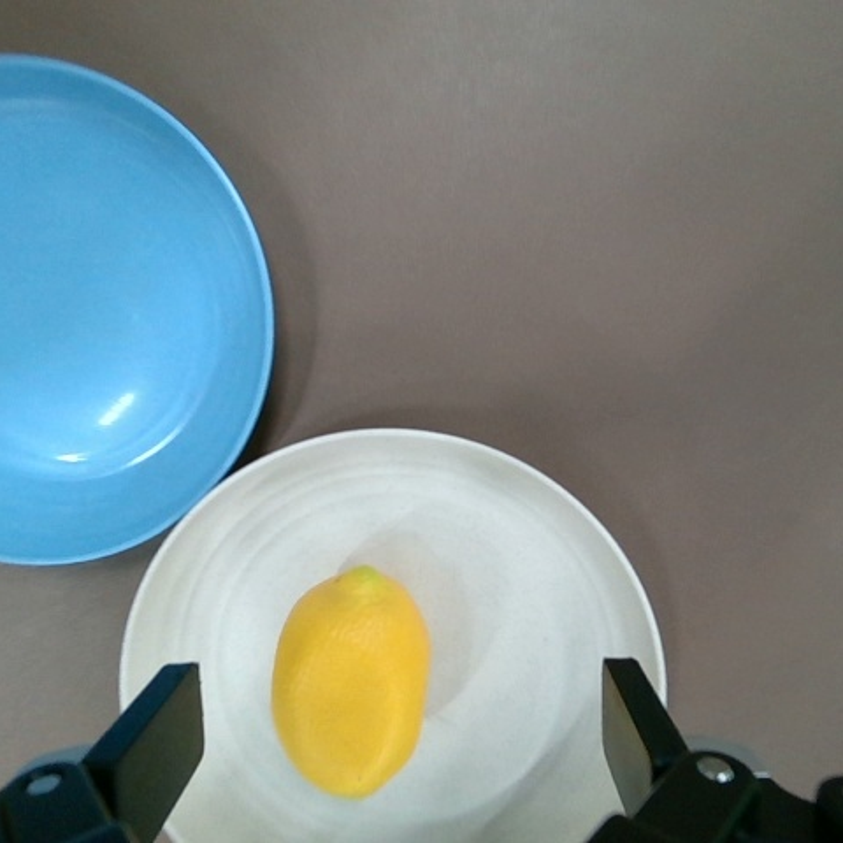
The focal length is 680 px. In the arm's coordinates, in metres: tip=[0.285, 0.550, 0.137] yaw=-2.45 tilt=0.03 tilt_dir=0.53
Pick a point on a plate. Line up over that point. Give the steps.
Plate: at (540, 543)
Spot straight below the gripper: (429, 529)
Offset right in the picture ≈ 0.048 m
Offset up in the picture ≈ -0.006 m
Picture right, in the arm's axes = (cos(yaw), sin(yaw)) = (cos(-2.45), sin(-2.45)) = (-0.770, -0.638)
Picture up, in the arm's axes = (-sin(yaw), cos(yaw)) = (0.638, -0.770)
Move = offset right * picture right + offset up * picture up = 0.048 * (-0.770, -0.638) + (-0.006) * (0.638, -0.770) = (-0.041, -0.026) m
Goal = tip + move = (0.285, 0.550) + (-0.041, -0.026) = (0.244, 0.524) m
Length of the move = sqrt((-0.041)^2 + (-0.026)^2) = 0.049 m
Already lined up (within 0.02 m)? 0.049 >= 0.02, so no
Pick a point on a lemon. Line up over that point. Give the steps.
Lemon: at (348, 682)
Spot straight below the gripper: (429, 529)
Offset right in the picture ≈ -0.025 m
Offset up in the picture ≈ -0.039 m
Picture right, in the arm's axes = (cos(yaw), sin(yaw)) = (cos(-2.45), sin(-2.45)) = (-0.770, -0.638)
Picture up, in the arm's axes = (-sin(yaw), cos(yaw)) = (0.638, -0.770)
Move = offset right * picture right + offset up * picture up = -0.025 * (-0.770, -0.638) + (-0.039) * (0.638, -0.770) = (-0.006, 0.046) m
Goal = tip + move = (0.285, 0.550) + (-0.006, 0.046) = (0.279, 0.596) m
Length of the move = sqrt((-0.006)^2 + 0.046^2) = 0.046 m
Already lined up (within 0.02 m)? 0.046 >= 0.02, so no
